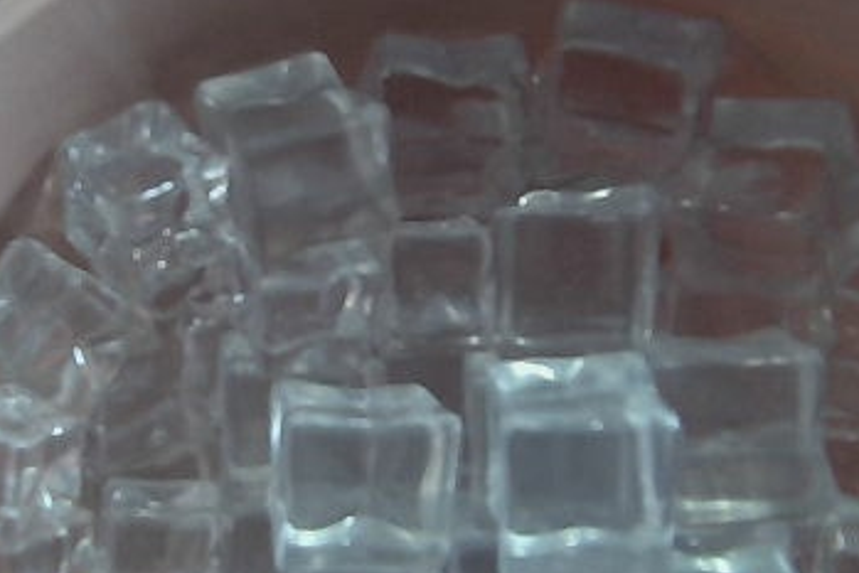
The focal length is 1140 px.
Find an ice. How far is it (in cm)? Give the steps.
Location: (449, 92)
Edge pixels: (444, 40), (444, 215)
Size in pixels = 215 − 40 = 175 px
Actual size ≈ 2.6 cm
Distance from the camera = focal length × actual size ÷ size in pixels = 1140 × 2.6 ÷ 175 = 16.9 cm
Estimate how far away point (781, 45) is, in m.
0.155
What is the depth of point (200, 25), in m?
0.147
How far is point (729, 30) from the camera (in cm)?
15.7
